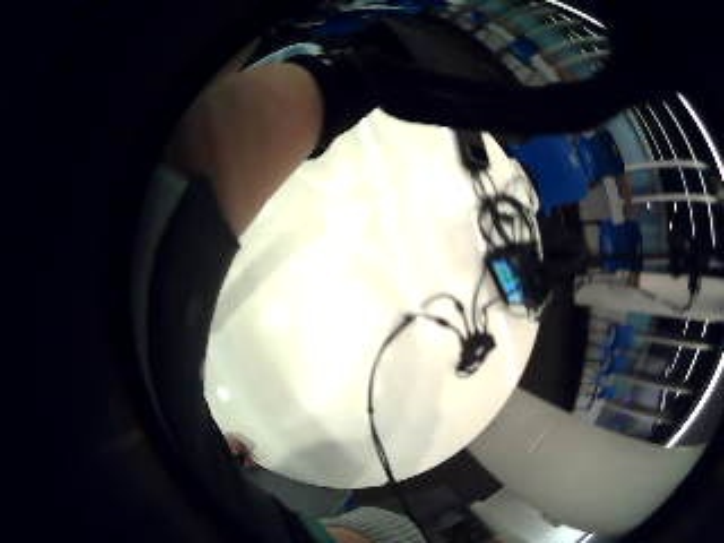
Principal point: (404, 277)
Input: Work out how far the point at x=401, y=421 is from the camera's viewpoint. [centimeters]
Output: About 28.8 cm.
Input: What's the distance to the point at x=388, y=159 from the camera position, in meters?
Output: 0.273 m.
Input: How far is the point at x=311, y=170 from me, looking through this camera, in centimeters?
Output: Around 23.3 cm.
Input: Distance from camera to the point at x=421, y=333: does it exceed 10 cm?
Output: Yes.
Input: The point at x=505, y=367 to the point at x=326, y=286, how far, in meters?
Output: Best guess: 0.426 m.
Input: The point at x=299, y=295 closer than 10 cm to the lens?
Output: No.
